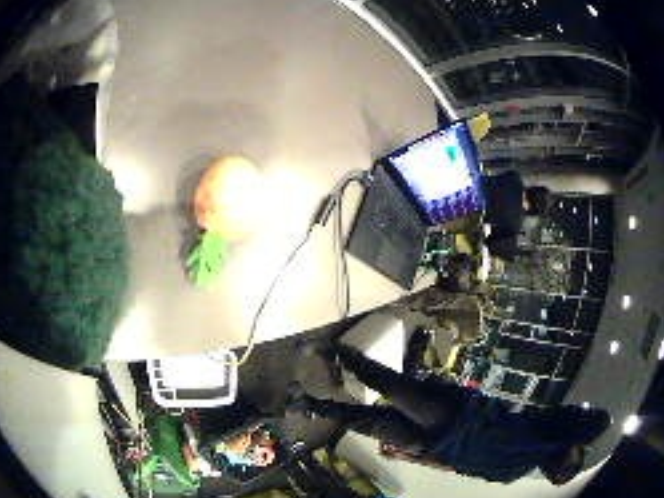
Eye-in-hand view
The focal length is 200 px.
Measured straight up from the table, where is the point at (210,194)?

72mm

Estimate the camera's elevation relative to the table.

304mm

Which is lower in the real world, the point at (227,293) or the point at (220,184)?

the point at (227,293)

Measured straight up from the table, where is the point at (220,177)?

78mm

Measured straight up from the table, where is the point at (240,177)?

83mm

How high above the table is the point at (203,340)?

0mm

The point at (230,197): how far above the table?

83mm

